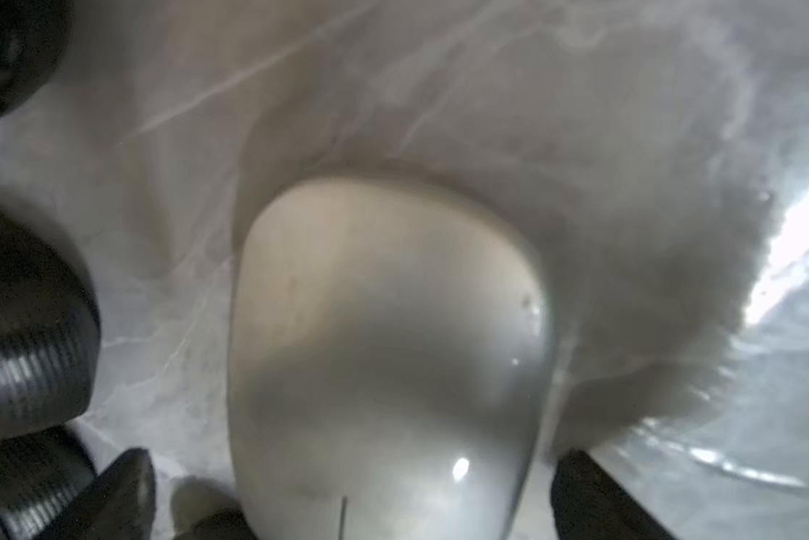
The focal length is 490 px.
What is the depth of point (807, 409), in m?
0.077
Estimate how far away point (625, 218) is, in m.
0.076
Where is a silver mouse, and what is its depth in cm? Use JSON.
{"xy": [380, 367], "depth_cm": 8.4}
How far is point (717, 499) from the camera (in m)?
0.090
